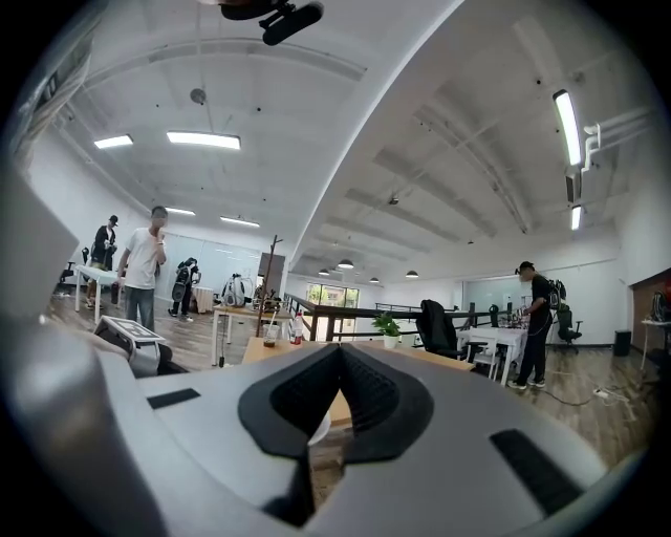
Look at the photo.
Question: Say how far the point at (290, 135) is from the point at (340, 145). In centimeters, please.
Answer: My estimate is 86.5 cm.

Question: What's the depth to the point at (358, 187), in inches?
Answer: The camera is 135.4 in from the point at (358, 187).

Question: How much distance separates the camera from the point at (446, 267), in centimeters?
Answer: Close to 571.4 cm.

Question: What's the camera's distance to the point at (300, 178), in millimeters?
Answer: The depth is 3312 mm.

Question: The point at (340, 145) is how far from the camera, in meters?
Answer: 2.342 m from the camera.

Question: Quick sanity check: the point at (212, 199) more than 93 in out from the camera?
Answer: Yes.

